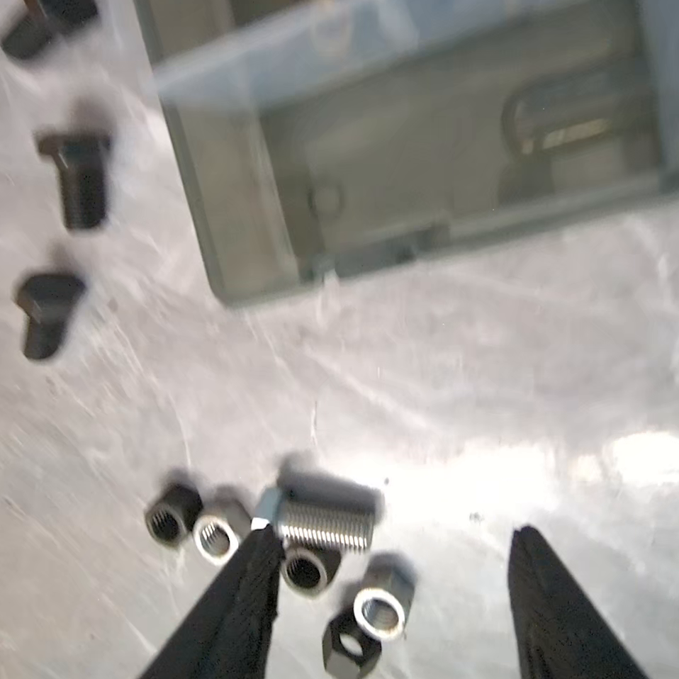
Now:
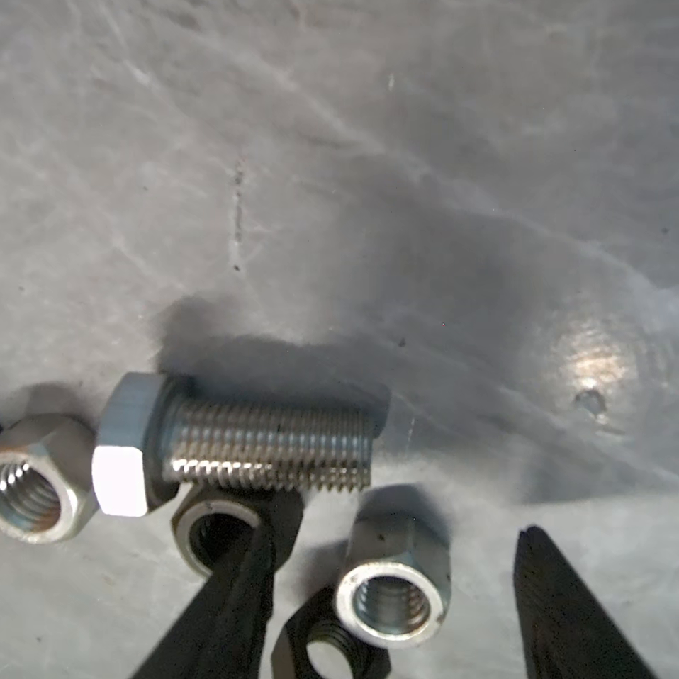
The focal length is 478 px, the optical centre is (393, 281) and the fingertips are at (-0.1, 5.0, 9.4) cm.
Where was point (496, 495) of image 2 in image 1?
[434, 561]
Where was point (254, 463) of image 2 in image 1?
[318, 533]
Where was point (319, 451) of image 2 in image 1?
[348, 529]
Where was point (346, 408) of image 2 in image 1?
[362, 510]
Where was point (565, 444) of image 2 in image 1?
[466, 538]
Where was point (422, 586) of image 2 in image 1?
[395, 606]
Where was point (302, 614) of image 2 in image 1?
[338, 618]
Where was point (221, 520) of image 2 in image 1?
[303, 562]
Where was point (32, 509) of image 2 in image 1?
[216, 546]
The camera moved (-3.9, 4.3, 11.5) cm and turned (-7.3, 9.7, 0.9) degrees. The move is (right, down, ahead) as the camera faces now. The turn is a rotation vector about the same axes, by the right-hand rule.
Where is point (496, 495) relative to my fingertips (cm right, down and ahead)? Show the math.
In image 1: (434, 561)
Lens distortion: small
With the camera's turn undone = (434, 561) rotated by (7.3, -9.7, -0.9) degrees = (356, 484)
Shift in x = 356 − 496 = -140 px
Pixels from centre = 356 − 393 = -37 px
Depth = (focal length × move right − pixels from centre × move ahead) ÷ shift = (478 × (-3.9) − (-37) × 11.5) ÷ (-140) = (-1864.2 − (-425.5)) ÷ (-140) = -1438.7 ÷ (-140) = 10.3 cm
Right of the camera ≈ 2.2 cm
Down from the camera ≈ 4.3 cm
Offset = (right, down, depth) − fingertips = (2.2, 4.3, 10.3) − (-0.1, 5.0, 9.4) = (2.3, -0.7, 0.9) cm
Between the fingers? maybe
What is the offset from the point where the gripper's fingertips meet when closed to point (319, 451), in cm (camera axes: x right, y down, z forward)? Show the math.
In image 1: (348, 529)
Lens distortion: small
With the camera's turn undone = (348, 529) rotated by (7.3, -9.7, -0.9) degrees = (272, 463)
Shift in x = 272 − 319 = -47 px
Pixels from centre = 272 − 393 = -121 px
Depth = (focal length × move right − pixels from centre × move ahead) ÷ shift = (478 × (-3.9) − (-121) × 11.5) ÷ (-47) = (-1864.2 − (-1391.5)) ÷ (-47) = -472.7 ÷ (-47) = 10.1 cm
Right of the camera ≈ -1.6 cm
Down from the camera ≈ 3.3 cm
Offset = (right, down, depth) − fingertips = (-1.6, 3.3, 10.1) − (-0.1, 5.0, 9.4) = (-1.5, -1.7, 0.7) cm
Between the fingers? maybe
